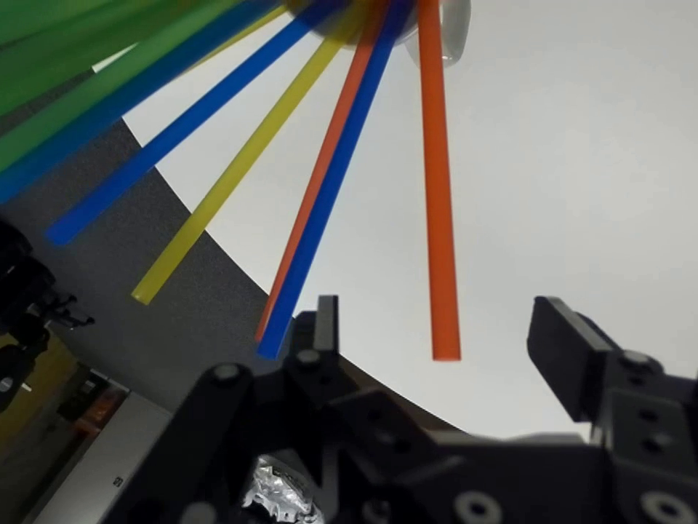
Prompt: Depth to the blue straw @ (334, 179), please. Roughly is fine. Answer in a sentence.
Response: The blue straw @ (334, 179) has a depth from the camera of 20 centimeters.

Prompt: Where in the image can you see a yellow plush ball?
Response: I can't answer that: there isn't a yellow plush ball in the photo.

